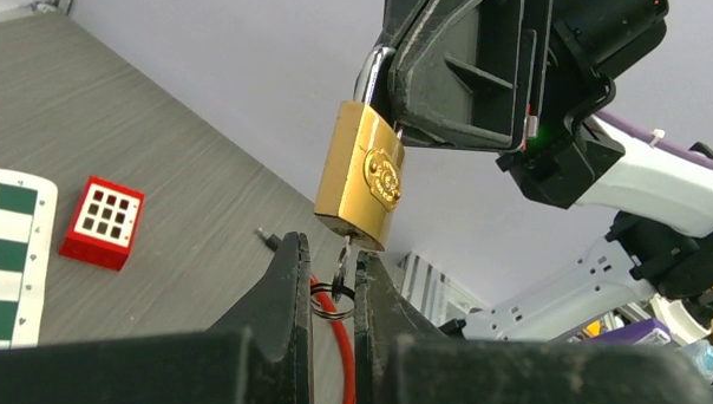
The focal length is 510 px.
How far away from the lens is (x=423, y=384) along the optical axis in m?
0.042

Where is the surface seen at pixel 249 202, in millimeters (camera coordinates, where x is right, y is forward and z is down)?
(-160, 763, 1)

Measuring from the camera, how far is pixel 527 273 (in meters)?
0.895

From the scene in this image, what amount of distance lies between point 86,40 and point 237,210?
0.372m

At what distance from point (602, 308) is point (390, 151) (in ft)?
1.544

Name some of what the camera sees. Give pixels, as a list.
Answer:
- key (345, 260)

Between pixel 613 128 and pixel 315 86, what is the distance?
1.702ft

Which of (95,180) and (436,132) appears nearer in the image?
(436,132)

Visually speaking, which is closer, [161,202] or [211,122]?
[161,202]

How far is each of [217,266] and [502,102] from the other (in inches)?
20.25

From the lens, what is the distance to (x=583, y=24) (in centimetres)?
26.9

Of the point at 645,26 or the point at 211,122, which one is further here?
the point at 211,122

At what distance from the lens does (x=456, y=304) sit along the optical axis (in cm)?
90.3

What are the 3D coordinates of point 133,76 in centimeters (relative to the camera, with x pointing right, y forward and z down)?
(-35.4, 80.2, -20.0)

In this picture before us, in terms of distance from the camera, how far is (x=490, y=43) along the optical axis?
20.5cm

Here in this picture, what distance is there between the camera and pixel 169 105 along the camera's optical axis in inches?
31.66

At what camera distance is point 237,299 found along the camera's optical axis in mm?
629

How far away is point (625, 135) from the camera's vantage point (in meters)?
0.382
